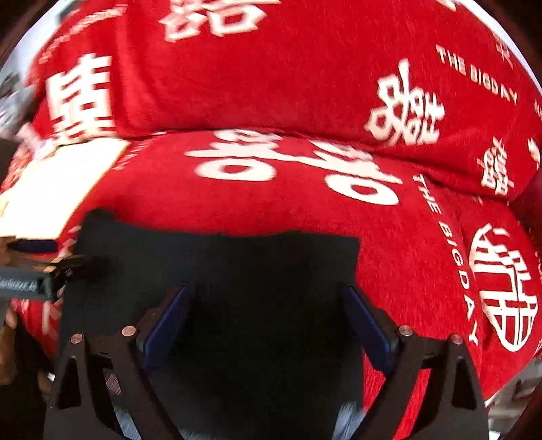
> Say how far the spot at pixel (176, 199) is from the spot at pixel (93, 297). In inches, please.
6.8 inches
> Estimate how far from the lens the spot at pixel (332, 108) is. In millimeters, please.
Roughly 317 millimeters from the viewpoint.
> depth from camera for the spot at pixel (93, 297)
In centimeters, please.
12.5 centimeters from the camera.
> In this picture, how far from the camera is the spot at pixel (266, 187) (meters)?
0.278 meters, roughly.
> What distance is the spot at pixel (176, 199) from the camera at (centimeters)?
It's roughly 26.3 centimeters from the lens.
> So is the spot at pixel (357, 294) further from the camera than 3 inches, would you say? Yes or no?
Yes.
